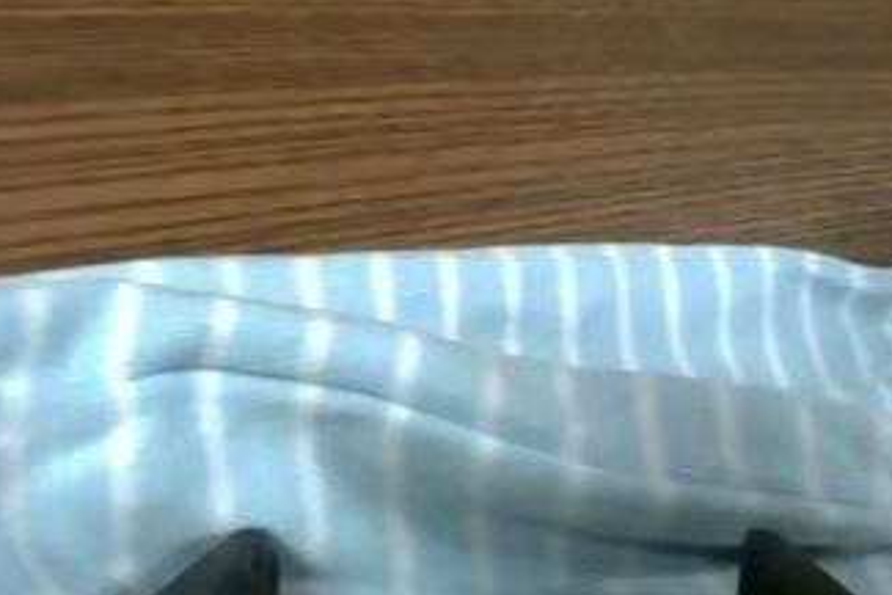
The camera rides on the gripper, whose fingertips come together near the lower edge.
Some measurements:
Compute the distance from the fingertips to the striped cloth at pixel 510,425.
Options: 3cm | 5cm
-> 3cm
